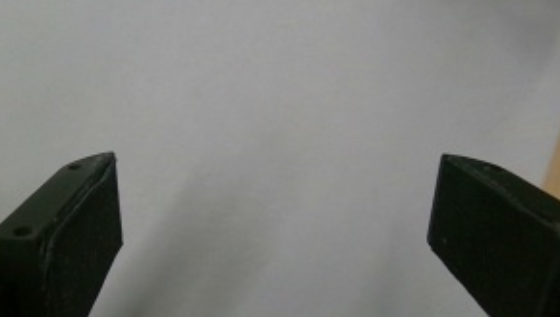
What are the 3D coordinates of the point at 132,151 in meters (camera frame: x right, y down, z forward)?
(-0.052, -0.002, 0.142)

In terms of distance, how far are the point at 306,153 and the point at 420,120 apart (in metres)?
0.05

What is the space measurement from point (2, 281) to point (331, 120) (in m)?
0.13

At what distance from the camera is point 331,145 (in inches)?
6.35

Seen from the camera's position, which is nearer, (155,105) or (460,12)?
(155,105)

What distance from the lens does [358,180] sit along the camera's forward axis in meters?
0.16

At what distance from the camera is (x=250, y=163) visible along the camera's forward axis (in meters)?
0.15

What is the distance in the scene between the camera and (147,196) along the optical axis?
139 millimetres

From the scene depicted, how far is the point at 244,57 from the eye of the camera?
0.540 feet

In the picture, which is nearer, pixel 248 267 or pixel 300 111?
pixel 248 267

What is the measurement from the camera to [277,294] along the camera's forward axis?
13.9cm

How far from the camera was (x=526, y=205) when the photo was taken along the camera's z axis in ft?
0.27

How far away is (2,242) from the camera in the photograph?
0.198 ft

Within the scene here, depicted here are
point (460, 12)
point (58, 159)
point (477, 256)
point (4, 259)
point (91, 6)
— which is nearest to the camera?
point (4, 259)

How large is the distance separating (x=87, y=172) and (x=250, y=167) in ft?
0.24

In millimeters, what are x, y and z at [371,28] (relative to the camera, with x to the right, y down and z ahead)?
(38, -55, 184)

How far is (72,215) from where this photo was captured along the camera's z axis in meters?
0.07

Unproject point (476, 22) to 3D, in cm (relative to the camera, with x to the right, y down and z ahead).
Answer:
(8.6, -6.0, 19.8)

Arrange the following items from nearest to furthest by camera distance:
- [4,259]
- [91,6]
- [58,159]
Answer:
[4,259] < [58,159] < [91,6]

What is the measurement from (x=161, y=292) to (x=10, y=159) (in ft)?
0.22

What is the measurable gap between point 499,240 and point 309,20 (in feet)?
0.40

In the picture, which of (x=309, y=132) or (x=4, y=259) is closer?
(x=4, y=259)

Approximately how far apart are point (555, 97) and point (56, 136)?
204 millimetres
